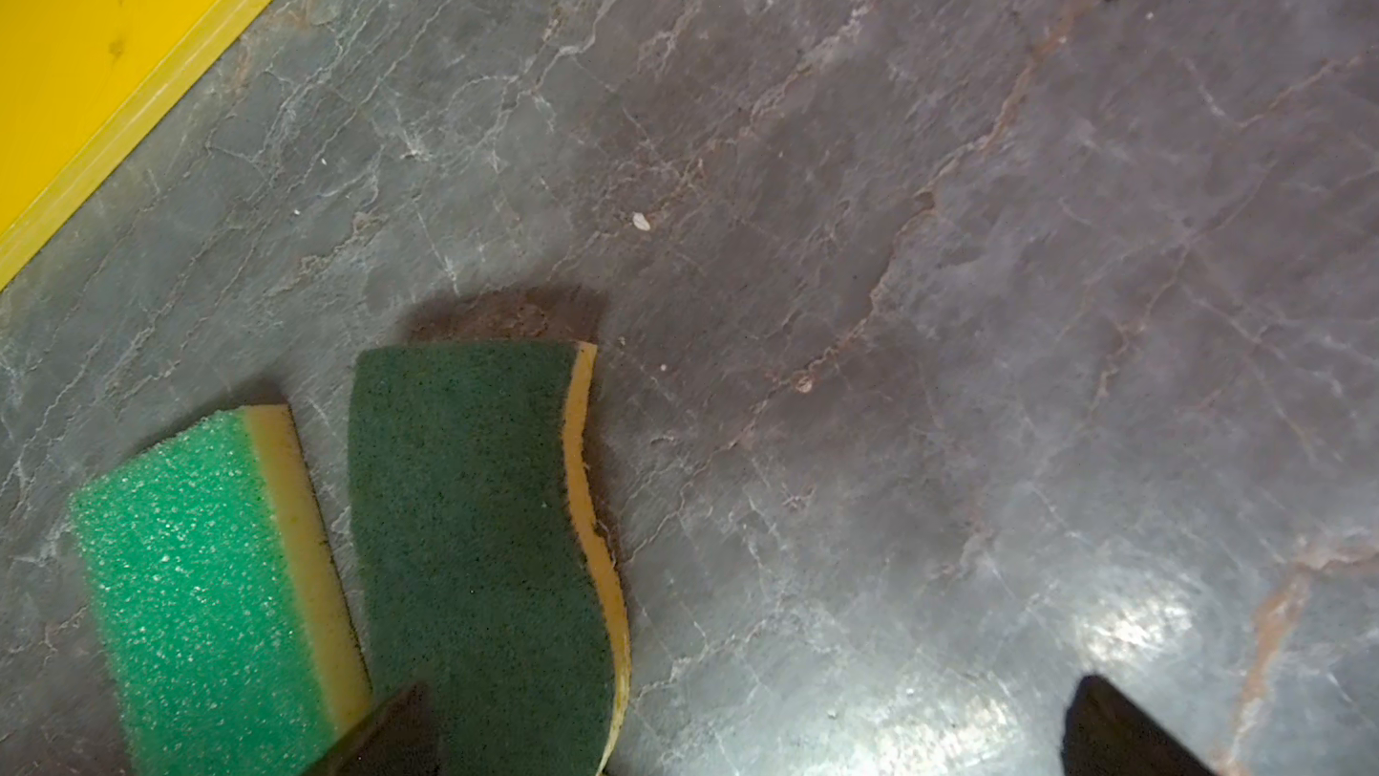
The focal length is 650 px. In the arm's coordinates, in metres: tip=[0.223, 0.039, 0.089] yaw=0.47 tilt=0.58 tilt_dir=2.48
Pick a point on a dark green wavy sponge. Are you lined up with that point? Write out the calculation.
Dark green wavy sponge: pixel (497, 615)
Spot straight below the gripper: (815, 573)
Offset right in the image ≈ -0.078 m
Offset up in the image ≈ -0.008 m
Image right, in the arm's axes = (cos(yaw), sin(yaw)) = (cos(0.47), sin(0.47)) = (0.892, 0.453)
Image up, in the arm's axes = (-sin(yaw), cos(yaw)) = (-0.453, 0.892)
Move = offset right · image right + offset up · image up = -0.078 · (0.892, 0.453) + (-0.008) · (-0.453, 0.892) = (-0.066, -0.042) m
Target = tip + move = (0.223, 0.039) + (-0.066, -0.042) = (0.157, -0.003) m
Distance to move = √((-0.066)² + (-0.042)²) = 0.078 m
Lined up (within 0.02 m)? 0.078 ≥ 0.02, so no
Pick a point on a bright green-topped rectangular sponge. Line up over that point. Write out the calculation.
Bright green-topped rectangular sponge: pixel (203, 544)
Spot straight below the gripper: (815, 573)
Offset right in the image ≈ -0.179 m
Offset up in the image ≈ 0.002 m
Image right, in the arm's axes = (cos(yaw), sin(yaw)) = (cos(0.47), sin(0.47)) = (0.892, 0.453)
Image up, in the arm's axes = (-sin(yaw), cos(yaw)) = (-0.453, 0.892)
Move = offset right · image right + offset up · image up = -0.179 · (0.892, 0.453) + 0.002 · (-0.453, 0.892) = (-0.161, -0.079) m
Target = tip + move = (0.223, 0.039) + (-0.161, -0.079) = (0.062, -0.040) m
Distance to move = √((-0.161)² + (-0.079)²) = 0.179 m
Lined up already (within 0.02 m)? 0.179 ≥ 0.02, so no
